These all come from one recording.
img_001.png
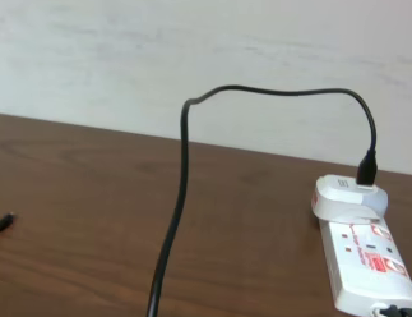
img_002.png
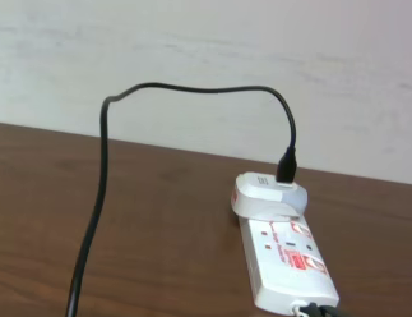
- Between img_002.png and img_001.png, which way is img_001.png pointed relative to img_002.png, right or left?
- Left.
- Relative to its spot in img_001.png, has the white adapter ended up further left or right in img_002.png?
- Left.
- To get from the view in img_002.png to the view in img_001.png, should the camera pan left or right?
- Left.
